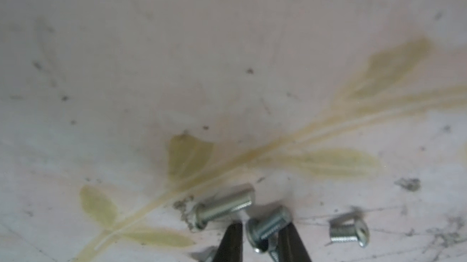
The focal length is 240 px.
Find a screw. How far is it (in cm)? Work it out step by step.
Location: (341, 233)
Endpoints: (330, 227), (369, 234)
Apparent span = √((369 − 330)² + (234 − 227)²) = 40 px
Physical span ≈ 1.6 cm
Depth = focal length × physical span ÷ apparent span = 240 × 1.6 ÷ 40 = 9.6 cm
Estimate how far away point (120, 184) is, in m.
0.079
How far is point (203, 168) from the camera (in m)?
0.074
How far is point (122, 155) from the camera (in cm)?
7.1
